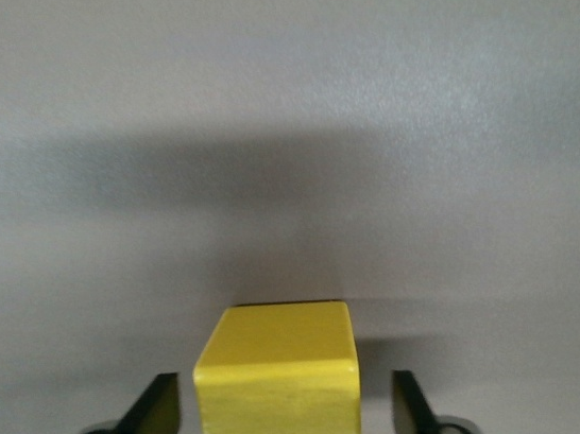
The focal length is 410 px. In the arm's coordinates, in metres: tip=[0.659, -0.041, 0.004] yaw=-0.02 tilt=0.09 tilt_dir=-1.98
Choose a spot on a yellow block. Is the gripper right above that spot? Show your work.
Yellow block: pixel (279, 403)
Spot straight below the gripper: (285, 383)
Gap right in the picture ~ 0.002 m
Gap up in the picture ~ 0.017 m (measured parallel to the ground, though from here the point appears below the landing spot)
Picture right, in the arm's axes = (cos(yaw), sin(yaw)) = (cos(-0.02), sin(-0.02)) = (1.000, -0.020)
Picture up, in the arm's axes = (-sin(yaw), cos(yaw)) = (0.020, 1.000)
Move = gap right * picture right + gap up * picture up = 0.002 * (1.000, -0.020) + 0.017 * (0.020, 1.000) = (0.002, 0.017) m
Goal = tip + move = (0.659, -0.041) + (0.002, 0.017) = (0.661, -0.024) m
Length of the move = sqrt(0.002**2 + 0.017**2) = 0.017 m
Lined up (within 0.02 m)? 0.017 < 0.02, so yes
